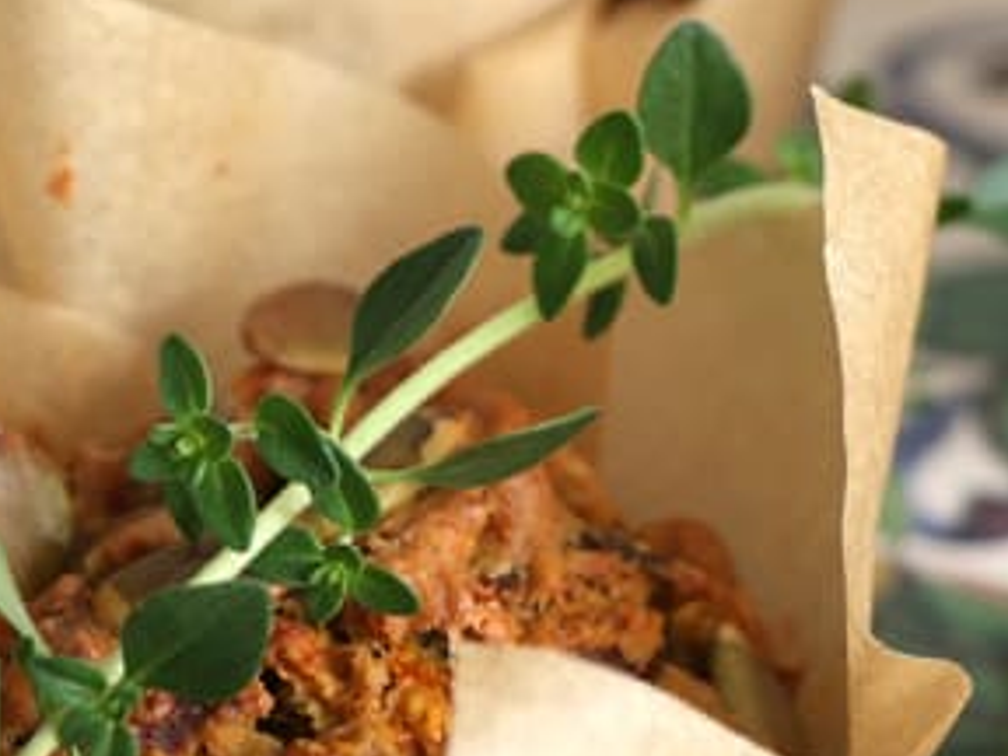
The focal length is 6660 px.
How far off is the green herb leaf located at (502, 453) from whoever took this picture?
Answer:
About 14.9in.
